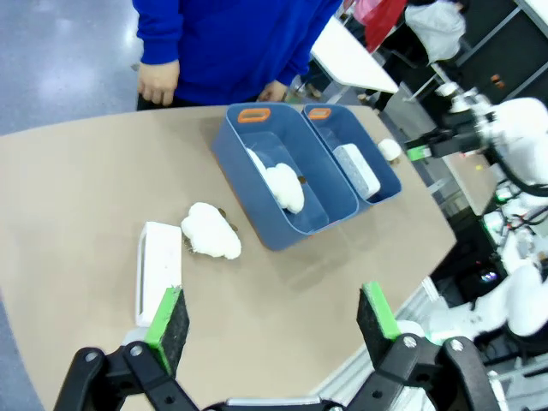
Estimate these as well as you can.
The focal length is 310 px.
<question>How far back from the lens is the surface at <248, 284>, in cm? No need to be exact. Leave out the unit.</question>
<answer>50</answer>
<question>How far back from the lens is the surface at <241, 259>, in cm? No need to be exact. Leave out the unit.</question>
<answer>51</answer>
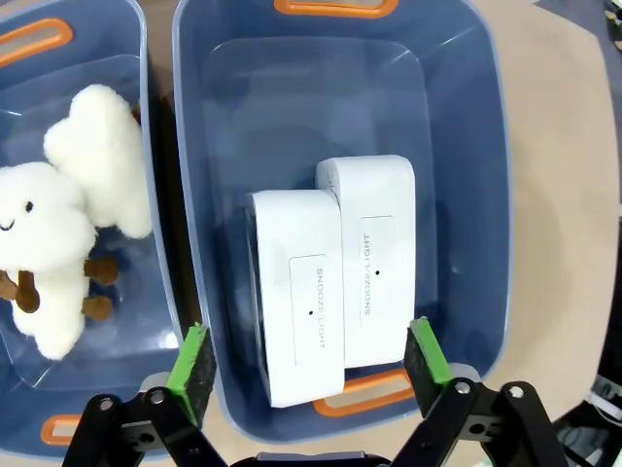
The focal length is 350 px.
<question>How far back from the lens is the surface at <251, 223>, in cm? No need to be exact. Leave out the unit.</question>
<answer>21</answer>
<question>How far back from the lens is the surface at <231, 347>, in cm? No need to be exact. Leave out the unit.</question>
<answer>24</answer>
